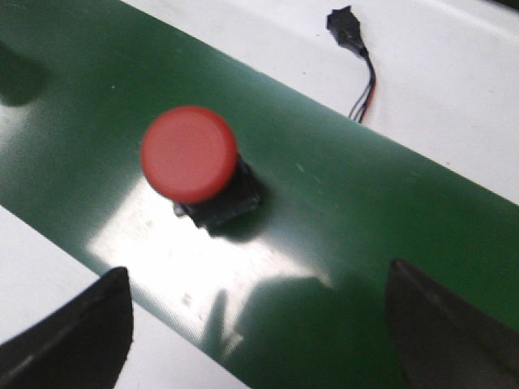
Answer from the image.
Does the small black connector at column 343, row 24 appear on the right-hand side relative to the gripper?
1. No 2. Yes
2
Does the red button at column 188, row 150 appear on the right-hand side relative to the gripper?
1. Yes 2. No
2
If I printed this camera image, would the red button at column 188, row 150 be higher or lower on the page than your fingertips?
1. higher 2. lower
1
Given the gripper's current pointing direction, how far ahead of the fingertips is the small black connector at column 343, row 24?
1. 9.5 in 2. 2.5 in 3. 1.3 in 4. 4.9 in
1
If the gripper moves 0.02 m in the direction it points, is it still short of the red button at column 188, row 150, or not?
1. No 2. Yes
2
